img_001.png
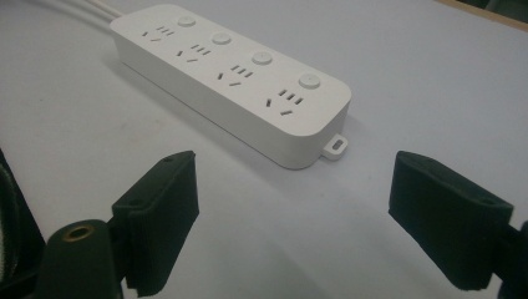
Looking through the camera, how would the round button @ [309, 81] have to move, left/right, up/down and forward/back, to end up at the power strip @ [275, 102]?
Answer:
Left 0.9 inches, then down 0.7 inches, then back 0.5 inches
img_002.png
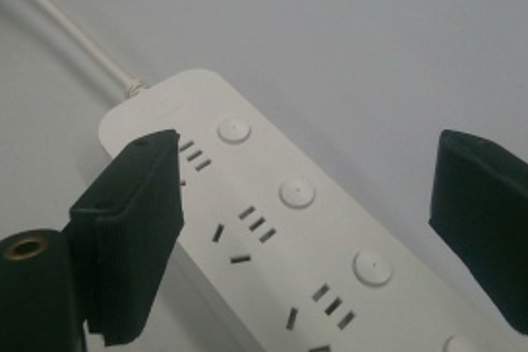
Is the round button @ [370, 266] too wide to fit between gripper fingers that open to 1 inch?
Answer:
No
